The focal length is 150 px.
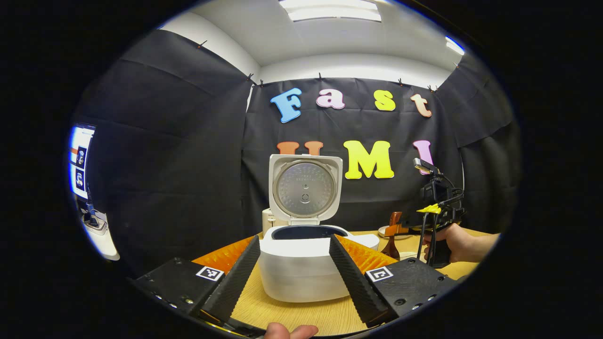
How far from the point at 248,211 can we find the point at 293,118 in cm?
81.8

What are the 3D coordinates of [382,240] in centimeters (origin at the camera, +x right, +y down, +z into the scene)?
(35.8, 34.1, 52.9)

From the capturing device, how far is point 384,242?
0.509m

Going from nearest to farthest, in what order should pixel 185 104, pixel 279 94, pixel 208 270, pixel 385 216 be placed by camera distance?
pixel 208 270, pixel 185 104, pixel 385 216, pixel 279 94

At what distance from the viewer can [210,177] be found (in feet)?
2.515

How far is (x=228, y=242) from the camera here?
800 mm

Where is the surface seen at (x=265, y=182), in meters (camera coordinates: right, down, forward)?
(-0.234, 0.077, 0.973)

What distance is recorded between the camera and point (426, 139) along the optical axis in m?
0.811

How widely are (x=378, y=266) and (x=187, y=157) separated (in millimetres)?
881

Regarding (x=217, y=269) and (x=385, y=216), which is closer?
(x=217, y=269)

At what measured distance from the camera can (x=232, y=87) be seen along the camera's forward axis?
2.861ft

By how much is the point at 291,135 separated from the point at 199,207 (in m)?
0.797

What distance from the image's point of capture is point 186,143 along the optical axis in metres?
0.628

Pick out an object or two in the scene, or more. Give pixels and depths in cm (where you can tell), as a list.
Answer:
- wooden spoon [393, 228]
- white rice cooker [301, 275]
- dark inner pot [306, 231]: 43.0 cm

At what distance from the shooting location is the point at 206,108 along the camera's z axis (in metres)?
0.704

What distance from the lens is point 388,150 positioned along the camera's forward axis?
0.876 m

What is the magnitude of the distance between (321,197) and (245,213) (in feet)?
2.372

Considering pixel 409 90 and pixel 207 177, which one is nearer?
pixel 207 177
